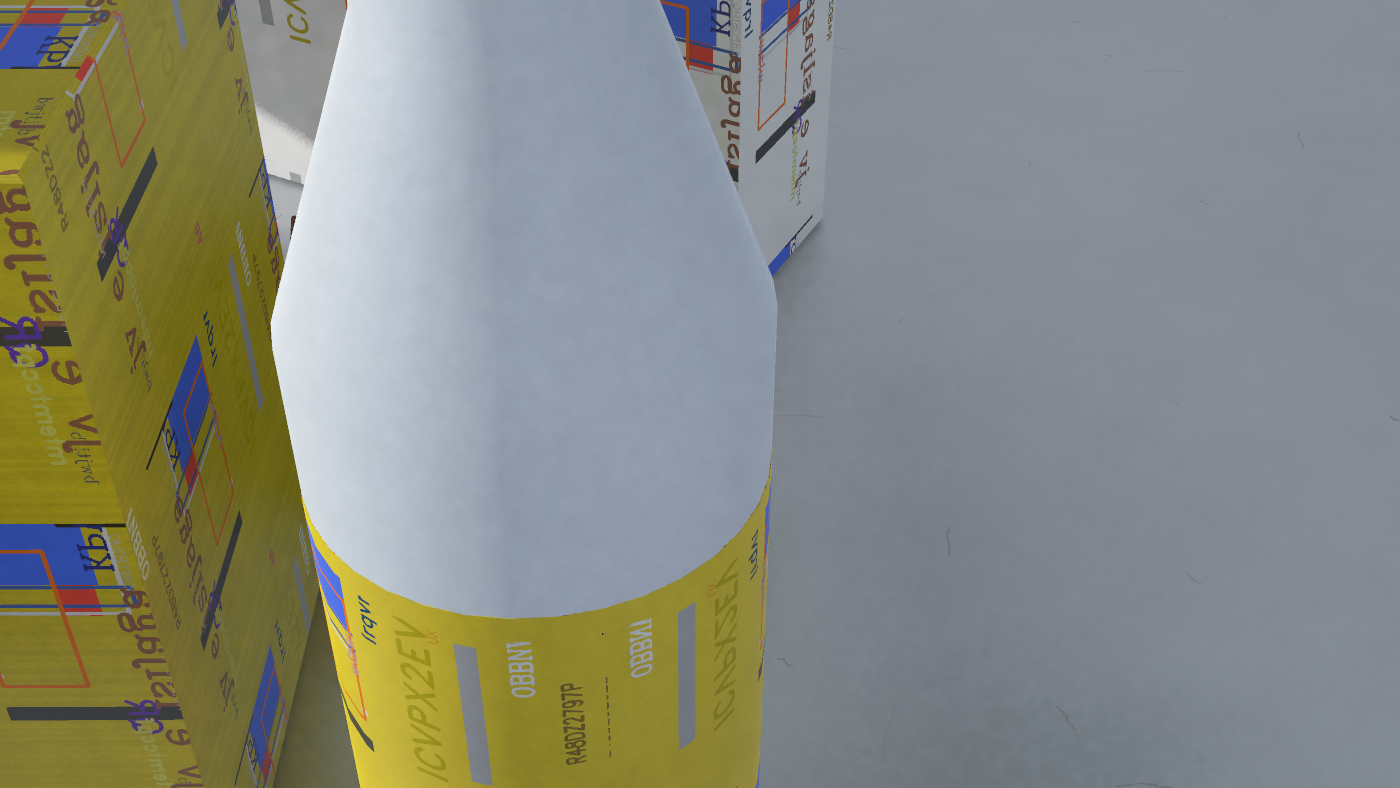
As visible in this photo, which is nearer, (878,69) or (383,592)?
(383,592)

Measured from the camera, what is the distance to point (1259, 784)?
1.024 ft

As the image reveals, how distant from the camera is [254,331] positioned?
0.298 meters

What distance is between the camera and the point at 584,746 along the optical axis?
204 mm

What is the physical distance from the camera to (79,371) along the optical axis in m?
0.212

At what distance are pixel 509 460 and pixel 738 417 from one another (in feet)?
0.093

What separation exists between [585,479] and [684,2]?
22.2 cm

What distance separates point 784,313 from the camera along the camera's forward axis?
428 mm

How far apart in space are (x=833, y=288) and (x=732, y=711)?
230 mm

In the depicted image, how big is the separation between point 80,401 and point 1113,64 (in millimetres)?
399

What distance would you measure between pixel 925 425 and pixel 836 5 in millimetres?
223

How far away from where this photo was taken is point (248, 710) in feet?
0.961

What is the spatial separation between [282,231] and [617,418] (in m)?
0.305

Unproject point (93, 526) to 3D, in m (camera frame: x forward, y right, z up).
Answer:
(0.229, -0.084, -0.018)

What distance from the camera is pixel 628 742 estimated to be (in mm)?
206

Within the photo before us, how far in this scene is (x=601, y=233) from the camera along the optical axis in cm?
16.8

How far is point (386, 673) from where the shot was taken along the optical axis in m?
0.203

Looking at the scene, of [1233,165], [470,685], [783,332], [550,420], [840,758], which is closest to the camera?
[550,420]

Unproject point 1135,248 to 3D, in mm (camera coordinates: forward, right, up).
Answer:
(452, 119, 40)

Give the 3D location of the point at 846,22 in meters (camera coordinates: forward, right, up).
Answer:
(0.556, 0.049, 0.125)

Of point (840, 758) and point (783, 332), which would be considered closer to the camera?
point (840, 758)

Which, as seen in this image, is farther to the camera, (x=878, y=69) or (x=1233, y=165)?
(x=878, y=69)

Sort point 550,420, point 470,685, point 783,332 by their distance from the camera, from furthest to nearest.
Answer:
1. point 783,332
2. point 470,685
3. point 550,420
